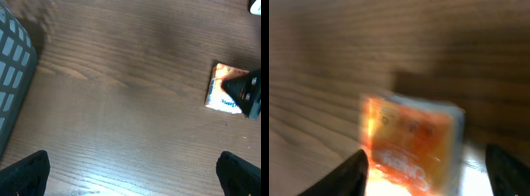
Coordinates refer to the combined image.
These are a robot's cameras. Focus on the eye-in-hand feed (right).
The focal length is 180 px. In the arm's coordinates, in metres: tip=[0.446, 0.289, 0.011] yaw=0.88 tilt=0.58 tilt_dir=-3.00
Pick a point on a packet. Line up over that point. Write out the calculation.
Packet: pixel (413, 142)
Where the gripper would land: (421, 162)
Offset right in the picture ≈ 0.000 m
Offset up in the picture ≈ 0.013 m
Picture right, in the arm's axes = (cos(yaw), sin(yaw)) = (cos(0.88), sin(0.88)) = (0.637, 0.771)
Picture up, in the arm's axes = (-sin(yaw), cos(yaw)) = (-0.771, 0.637)
Move = offset right × picture right + offset up × picture up = 0.000 × (0.637, 0.771) + 0.013 × (-0.771, 0.637) = (-0.010, 0.008) m
Target = tip + move = (0.446, 0.289) + (-0.010, 0.008) = (0.436, 0.297) m
Length of the move = √((-0.010)² + 0.008²) = 0.013 m
Lined up already (within 0.02 m)? 0.013 < 0.02, so yes
